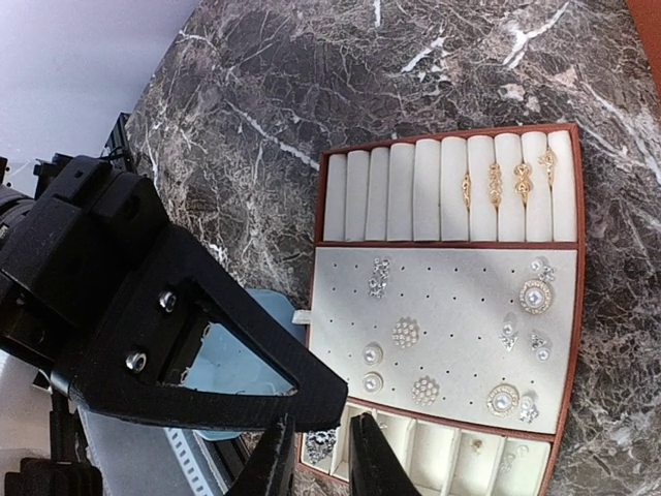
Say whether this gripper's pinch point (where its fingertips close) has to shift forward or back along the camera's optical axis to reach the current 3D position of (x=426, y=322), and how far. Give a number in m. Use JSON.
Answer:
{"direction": "forward", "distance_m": 0.080}

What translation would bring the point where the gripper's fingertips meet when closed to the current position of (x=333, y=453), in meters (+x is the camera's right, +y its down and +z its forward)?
(0.007, 0.077, 0.106)

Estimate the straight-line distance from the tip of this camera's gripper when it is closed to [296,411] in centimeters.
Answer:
0.9

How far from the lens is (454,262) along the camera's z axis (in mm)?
167

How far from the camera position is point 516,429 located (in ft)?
0.448

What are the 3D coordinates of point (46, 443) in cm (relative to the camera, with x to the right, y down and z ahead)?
(-9.0, 6.4, 8.0)

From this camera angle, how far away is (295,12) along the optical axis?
296 mm

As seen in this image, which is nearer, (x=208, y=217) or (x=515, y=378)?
(x=515, y=378)

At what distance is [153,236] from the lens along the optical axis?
0.103m

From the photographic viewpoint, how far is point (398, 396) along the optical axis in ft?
0.578

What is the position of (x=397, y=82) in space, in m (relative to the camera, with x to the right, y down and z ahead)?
(0.053, -0.115, 0.223)

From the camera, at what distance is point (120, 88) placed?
50.8 cm

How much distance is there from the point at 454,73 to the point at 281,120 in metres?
0.149

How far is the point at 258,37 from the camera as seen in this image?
1.067 ft

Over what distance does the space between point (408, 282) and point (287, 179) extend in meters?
0.137

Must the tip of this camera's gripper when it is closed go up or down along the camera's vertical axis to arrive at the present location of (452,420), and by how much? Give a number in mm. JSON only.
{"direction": "down", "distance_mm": 35}

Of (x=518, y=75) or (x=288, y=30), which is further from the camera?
(x=288, y=30)

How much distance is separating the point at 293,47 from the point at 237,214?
16.4 cm

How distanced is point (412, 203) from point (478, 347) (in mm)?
83

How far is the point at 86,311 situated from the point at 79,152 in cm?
65.6

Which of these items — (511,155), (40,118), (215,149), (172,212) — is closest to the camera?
(511,155)

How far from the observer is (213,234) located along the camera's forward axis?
1.059 ft

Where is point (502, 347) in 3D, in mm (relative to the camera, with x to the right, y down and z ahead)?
(86, 47, 148)

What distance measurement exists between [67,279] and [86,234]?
0.013 m

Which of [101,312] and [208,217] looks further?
[208,217]

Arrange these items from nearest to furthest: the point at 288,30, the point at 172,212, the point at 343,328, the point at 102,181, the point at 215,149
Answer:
the point at 102,181
the point at 343,328
the point at 288,30
the point at 215,149
the point at 172,212

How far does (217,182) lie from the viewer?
0.329 metres
